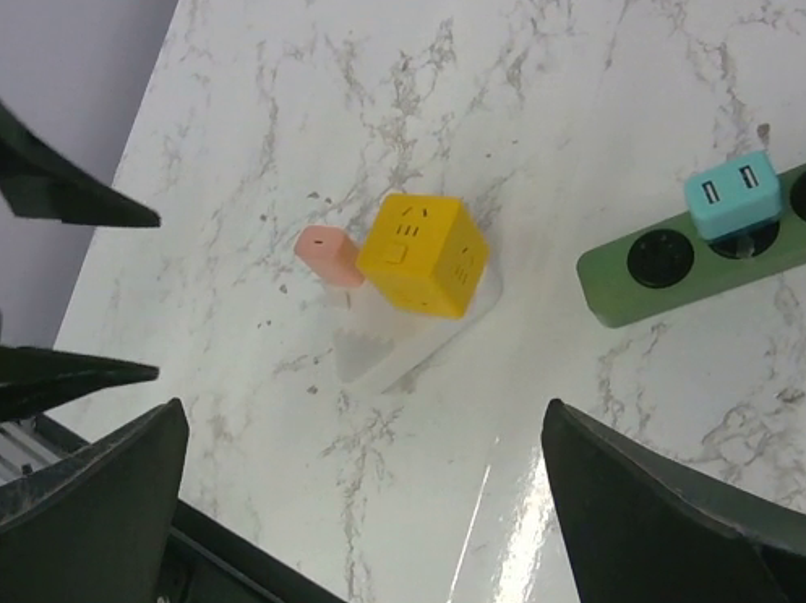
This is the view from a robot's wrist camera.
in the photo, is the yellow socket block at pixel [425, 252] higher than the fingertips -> Yes.
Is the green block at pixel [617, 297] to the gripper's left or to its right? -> Looks like right.
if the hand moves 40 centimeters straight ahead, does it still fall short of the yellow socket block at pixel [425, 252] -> No
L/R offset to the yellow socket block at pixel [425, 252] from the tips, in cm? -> Should be 4 centimeters right.
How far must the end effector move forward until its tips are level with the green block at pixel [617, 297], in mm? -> Roughly 183 millimeters.
